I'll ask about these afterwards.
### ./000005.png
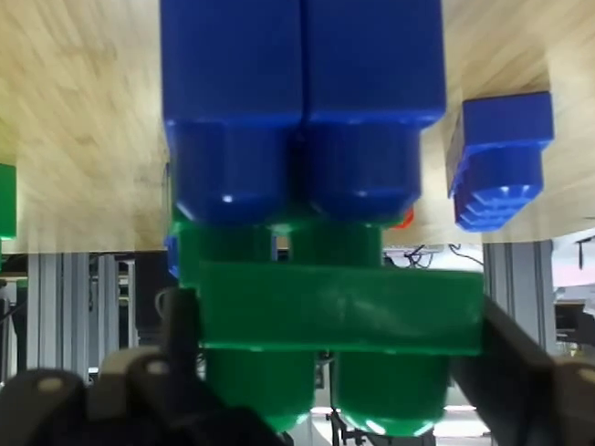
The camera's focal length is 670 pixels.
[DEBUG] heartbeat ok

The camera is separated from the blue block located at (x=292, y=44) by 14.7 cm.
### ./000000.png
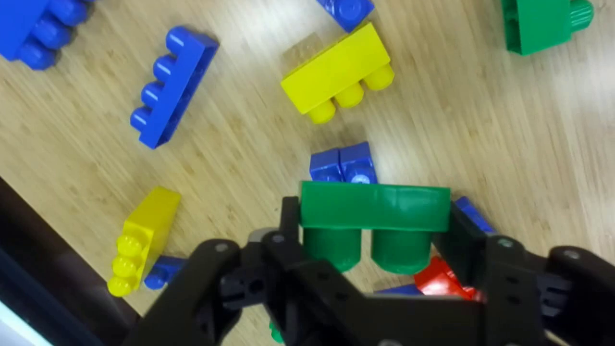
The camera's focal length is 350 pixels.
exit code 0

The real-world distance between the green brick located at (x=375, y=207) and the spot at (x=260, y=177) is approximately 28.3 cm.
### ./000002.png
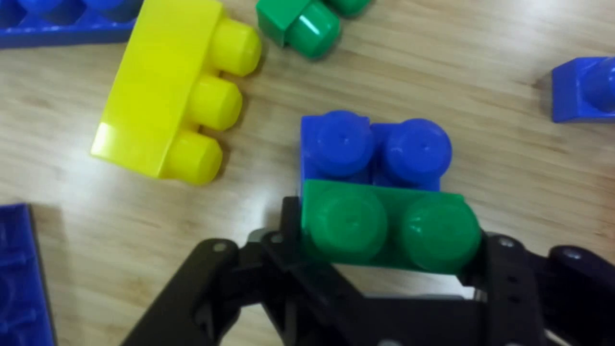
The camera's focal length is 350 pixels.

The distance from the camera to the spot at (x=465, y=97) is 20.0 cm.
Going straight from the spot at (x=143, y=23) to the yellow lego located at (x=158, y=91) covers 3.4 cm.
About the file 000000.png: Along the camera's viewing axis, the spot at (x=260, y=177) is 41.4 cm out.
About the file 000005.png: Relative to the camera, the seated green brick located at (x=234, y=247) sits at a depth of 15.9 cm.
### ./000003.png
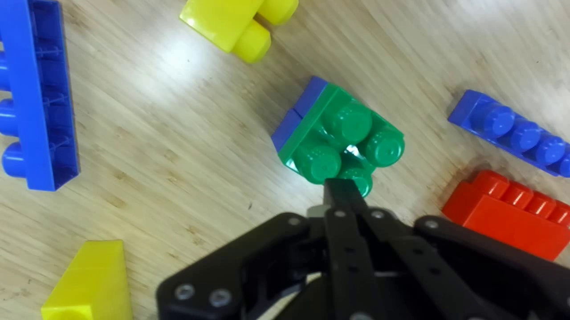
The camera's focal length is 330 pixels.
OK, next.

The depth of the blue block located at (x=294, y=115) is 25.2 cm.
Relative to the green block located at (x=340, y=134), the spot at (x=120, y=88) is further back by 4.5 cm.
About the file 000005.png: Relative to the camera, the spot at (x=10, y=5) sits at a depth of 16.2 cm.
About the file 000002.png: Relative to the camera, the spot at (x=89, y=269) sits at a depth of 20.4 cm.
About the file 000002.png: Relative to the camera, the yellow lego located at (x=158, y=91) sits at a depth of 17.1 cm.
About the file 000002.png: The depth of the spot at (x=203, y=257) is 10.8 cm.
